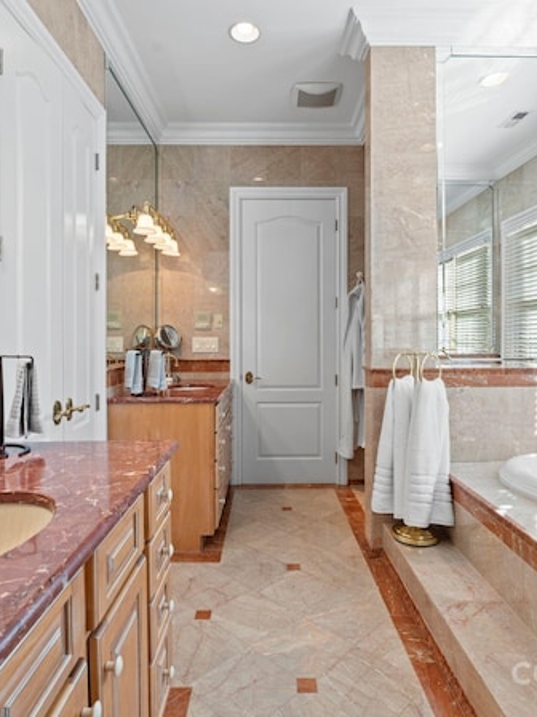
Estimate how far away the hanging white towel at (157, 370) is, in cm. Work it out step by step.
Edge pixels: (157, 349), (156, 390)
Real span: about 24.8 cm
Apparent span = sqrt((157 - 156)^2 + (390 - 349)^2) = 41 px
Focal length: about 510 px
Distance from the camera = focal length * real span / apparent span = 510 * 24.8 / 41 = 308.5 cm
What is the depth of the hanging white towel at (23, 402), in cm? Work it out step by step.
Edge pixels: (18, 358), (25, 438)
Real span: about 23.3 cm
Apparent span = sqrt((25 - 18)^2 + (438 - 358)^2) = 80 px
Distance from the camera = focal length * real span / apparent span = 510 * 23.3 / 80 = 148.5 cm
